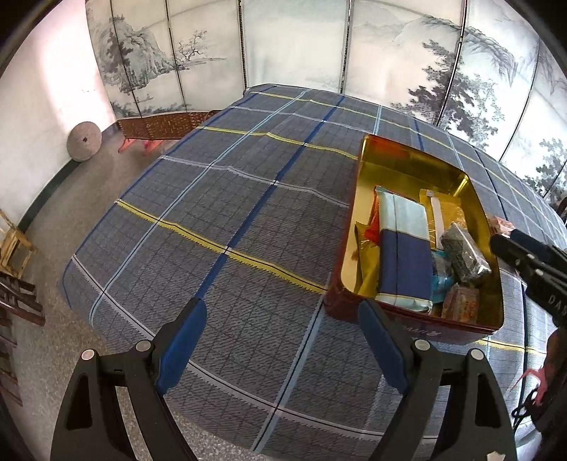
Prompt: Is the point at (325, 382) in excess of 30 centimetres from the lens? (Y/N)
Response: N

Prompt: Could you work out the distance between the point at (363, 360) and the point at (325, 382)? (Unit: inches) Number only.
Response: 1.4

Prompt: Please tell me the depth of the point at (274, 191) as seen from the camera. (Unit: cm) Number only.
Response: 25.3

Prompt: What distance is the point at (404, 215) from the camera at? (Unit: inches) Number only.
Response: 7.0

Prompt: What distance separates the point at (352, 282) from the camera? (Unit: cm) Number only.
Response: 18.6

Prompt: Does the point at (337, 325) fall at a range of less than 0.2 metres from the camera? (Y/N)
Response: Y

